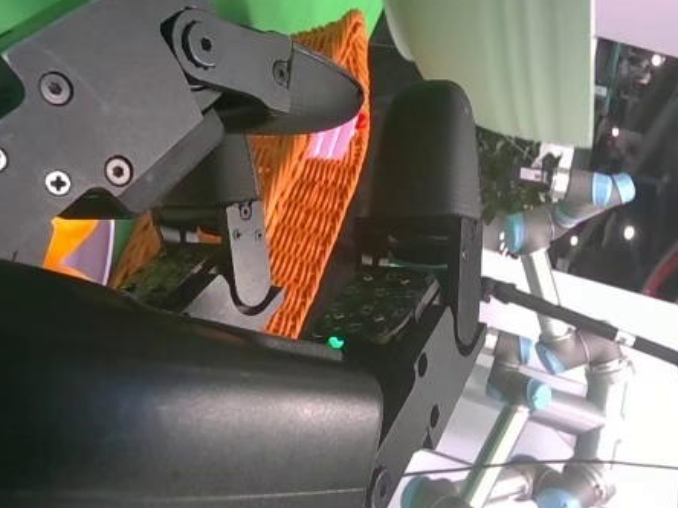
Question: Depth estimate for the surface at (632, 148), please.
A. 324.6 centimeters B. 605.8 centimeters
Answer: B

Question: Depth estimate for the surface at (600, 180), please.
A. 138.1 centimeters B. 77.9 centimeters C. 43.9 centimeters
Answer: A

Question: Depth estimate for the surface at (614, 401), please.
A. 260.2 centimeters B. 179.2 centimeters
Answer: B

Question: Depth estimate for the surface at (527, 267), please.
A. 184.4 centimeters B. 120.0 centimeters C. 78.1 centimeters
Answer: A

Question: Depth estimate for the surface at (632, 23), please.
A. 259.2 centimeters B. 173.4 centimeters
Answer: A

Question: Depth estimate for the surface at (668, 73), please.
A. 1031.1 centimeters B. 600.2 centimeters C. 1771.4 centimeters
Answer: B

